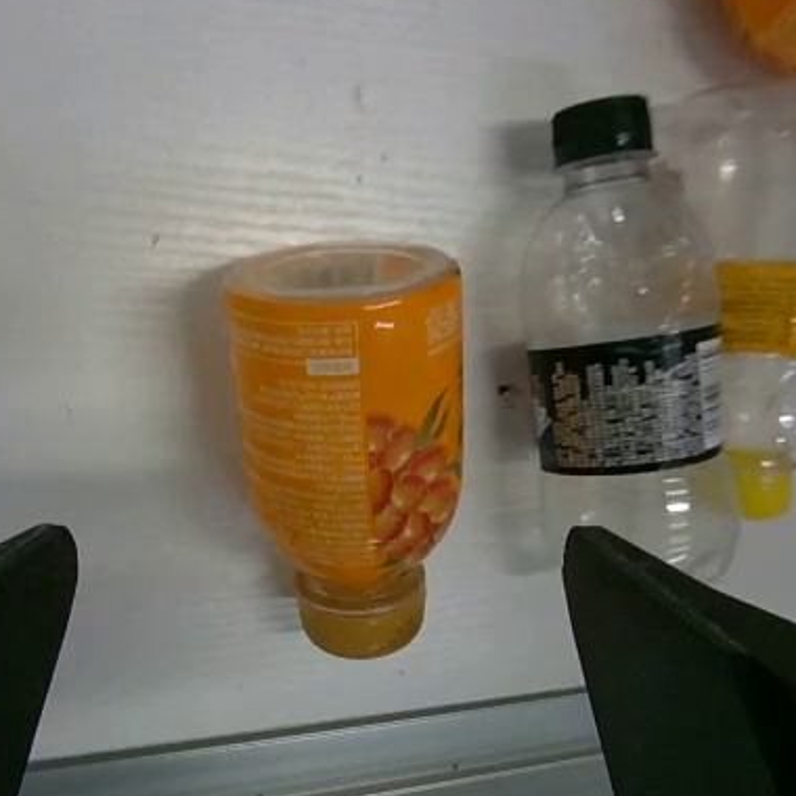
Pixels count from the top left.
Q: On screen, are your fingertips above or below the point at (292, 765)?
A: above
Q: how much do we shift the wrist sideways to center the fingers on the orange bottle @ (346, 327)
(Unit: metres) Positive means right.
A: 0.005
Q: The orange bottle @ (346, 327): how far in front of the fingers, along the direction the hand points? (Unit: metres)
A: 0.060
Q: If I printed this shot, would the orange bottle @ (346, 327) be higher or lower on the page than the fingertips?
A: higher
